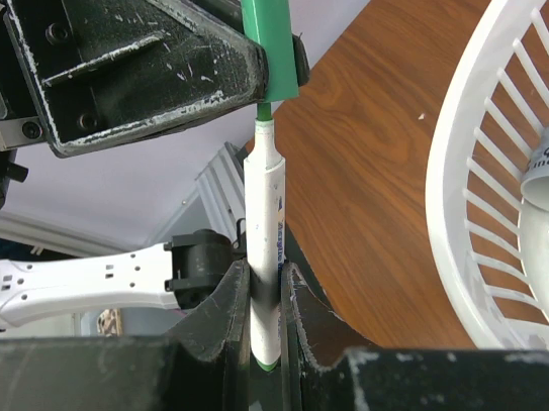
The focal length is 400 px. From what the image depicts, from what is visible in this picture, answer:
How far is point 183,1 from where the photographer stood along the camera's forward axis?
0.10 metres

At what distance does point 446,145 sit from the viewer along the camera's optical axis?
0.25 metres

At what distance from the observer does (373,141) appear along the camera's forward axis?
0.50 meters

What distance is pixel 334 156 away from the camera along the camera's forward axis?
1.758 ft

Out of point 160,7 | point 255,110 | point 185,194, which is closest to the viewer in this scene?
point 160,7

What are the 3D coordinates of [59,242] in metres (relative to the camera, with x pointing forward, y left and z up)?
(0.692, 0.381, -0.066)

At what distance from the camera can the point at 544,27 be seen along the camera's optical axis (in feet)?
0.92

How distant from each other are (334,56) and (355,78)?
70 mm

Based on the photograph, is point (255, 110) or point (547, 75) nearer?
point (547, 75)

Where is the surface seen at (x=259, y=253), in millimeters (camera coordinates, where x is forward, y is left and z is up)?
(128, 5, -16)

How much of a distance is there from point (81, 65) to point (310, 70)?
0.54 metres

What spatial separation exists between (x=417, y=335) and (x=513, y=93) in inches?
9.09

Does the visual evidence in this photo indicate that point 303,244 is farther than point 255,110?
No

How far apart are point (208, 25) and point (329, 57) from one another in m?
0.55

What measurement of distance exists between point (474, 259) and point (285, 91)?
197 millimetres

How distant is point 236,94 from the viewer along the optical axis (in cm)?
10.1

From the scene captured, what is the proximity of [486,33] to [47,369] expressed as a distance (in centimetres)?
30.0

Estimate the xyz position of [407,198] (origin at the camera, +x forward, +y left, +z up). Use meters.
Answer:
(0.440, -0.147, 0.008)

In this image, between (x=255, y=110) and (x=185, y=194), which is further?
(x=185, y=194)

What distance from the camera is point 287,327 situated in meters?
0.09

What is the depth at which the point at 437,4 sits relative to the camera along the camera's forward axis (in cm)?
50.0

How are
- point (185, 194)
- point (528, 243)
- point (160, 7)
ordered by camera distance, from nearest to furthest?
1. point (160, 7)
2. point (528, 243)
3. point (185, 194)

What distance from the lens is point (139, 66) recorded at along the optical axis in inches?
4.59
